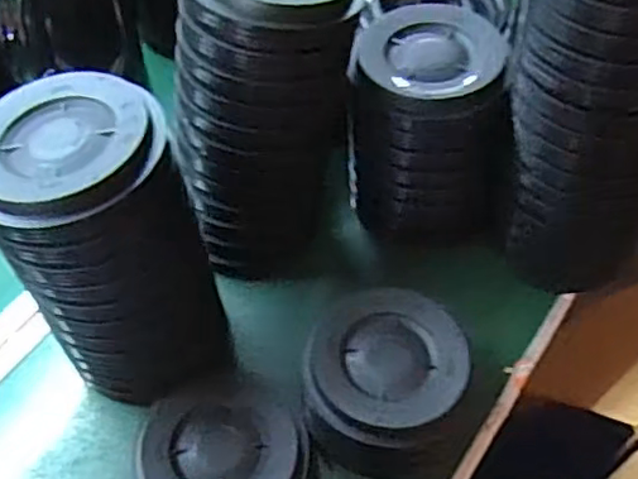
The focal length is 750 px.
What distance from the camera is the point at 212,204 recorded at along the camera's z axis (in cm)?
60.7

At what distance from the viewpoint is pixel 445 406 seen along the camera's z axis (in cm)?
50.7

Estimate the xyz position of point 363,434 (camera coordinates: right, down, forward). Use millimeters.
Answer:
(30, 132, 506)

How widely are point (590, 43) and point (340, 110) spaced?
189 millimetres

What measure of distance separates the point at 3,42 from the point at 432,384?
0.42 meters

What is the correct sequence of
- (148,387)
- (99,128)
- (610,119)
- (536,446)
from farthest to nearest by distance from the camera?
(536,446) → (148,387) → (610,119) → (99,128)

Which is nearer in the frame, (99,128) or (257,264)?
(99,128)

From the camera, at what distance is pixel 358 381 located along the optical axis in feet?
1.71

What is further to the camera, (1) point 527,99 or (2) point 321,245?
(2) point 321,245

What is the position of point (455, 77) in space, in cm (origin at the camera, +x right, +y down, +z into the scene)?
(10.2, -12.0, 56.3)

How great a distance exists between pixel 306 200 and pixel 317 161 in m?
0.03

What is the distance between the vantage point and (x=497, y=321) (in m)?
0.66

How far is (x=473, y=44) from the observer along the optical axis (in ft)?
1.88

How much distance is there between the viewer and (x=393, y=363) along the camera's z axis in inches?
20.77

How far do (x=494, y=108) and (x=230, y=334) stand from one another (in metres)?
0.27

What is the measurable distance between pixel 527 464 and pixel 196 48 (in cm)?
69.7

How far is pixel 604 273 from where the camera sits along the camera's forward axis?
651 millimetres

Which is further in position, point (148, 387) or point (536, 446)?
point (536, 446)

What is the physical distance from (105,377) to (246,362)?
11.0cm

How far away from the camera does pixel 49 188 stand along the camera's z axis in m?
0.41

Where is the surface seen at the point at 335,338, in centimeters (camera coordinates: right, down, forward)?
(1.2, 7.0, 53.4)

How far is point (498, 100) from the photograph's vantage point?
1.878 ft

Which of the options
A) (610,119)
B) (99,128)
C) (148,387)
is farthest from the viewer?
(148,387)
